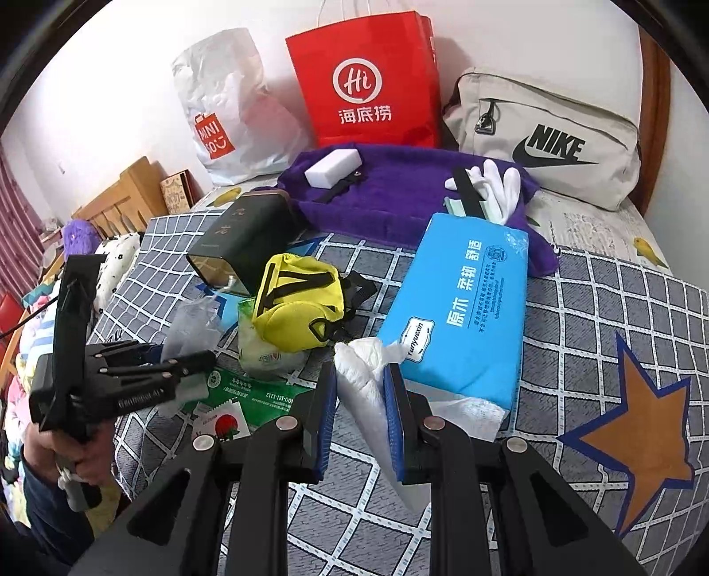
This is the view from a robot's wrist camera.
**In this photo, does point (x=352, y=347) lie less than 0.06 metres from the point the shot was taken from? Answer in JSON.**
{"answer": false}

**What depth would a depth sensor at the camera report for point (x=291, y=366) (m)? Answer in JSON.**
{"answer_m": 0.207}

**For this image, determine the depth of point (x=345, y=302). [m] Answer in JSON.**
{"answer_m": 0.229}

**Could you estimate how far point (x=237, y=450) is from the camera (m)? Answer in JSON.**
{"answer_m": 0.068}

**Okay, how far behind point (x=526, y=398) does point (x=542, y=157) sit (m)? Answer in JSON.**
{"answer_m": 0.130}

**Need depth of point (x=342, y=180) from the camera. [m] Answer in JSON.**
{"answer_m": 0.387}

**From point (x=237, y=450), how far is point (x=342, y=180) (m)? Answer in JSON.**
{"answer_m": 0.394}

